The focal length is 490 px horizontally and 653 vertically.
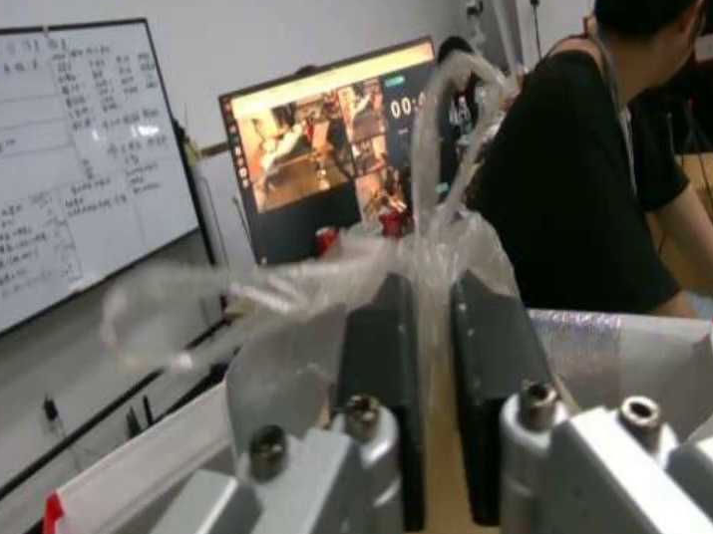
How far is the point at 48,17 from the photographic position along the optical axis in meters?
2.263

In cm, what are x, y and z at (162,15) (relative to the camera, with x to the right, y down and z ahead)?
(-106.6, -103.8, 271.2)

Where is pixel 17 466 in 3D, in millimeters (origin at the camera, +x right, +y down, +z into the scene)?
(-1475, 654, 2199)

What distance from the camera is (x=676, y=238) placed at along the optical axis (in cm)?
116.0

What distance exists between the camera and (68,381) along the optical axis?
2373mm

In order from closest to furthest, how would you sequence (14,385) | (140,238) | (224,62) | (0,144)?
(0,144) → (14,385) → (140,238) → (224,62)

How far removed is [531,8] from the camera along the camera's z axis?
4992 millimetres

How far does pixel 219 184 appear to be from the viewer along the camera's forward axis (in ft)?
9.399

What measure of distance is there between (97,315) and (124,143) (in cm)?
65.8

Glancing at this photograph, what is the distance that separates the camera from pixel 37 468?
86.45 inches

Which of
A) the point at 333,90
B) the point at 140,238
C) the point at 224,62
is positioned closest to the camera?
the point at 333,90

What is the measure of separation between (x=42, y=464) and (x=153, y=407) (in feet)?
1.894

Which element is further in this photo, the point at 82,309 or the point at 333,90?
the point at 82,309

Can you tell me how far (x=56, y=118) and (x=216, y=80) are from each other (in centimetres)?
103.5

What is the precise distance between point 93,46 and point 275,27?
138.9 centimetres

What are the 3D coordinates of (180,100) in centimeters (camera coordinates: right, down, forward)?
(-99.2, -70.9, 280.2)

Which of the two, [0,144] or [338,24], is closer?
[0,144]

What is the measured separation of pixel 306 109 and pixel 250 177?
194mm

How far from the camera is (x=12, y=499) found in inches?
85.03

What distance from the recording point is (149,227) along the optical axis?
2497mm

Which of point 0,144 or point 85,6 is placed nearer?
point 0,144

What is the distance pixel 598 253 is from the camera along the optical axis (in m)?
0.738

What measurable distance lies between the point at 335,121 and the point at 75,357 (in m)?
1.823
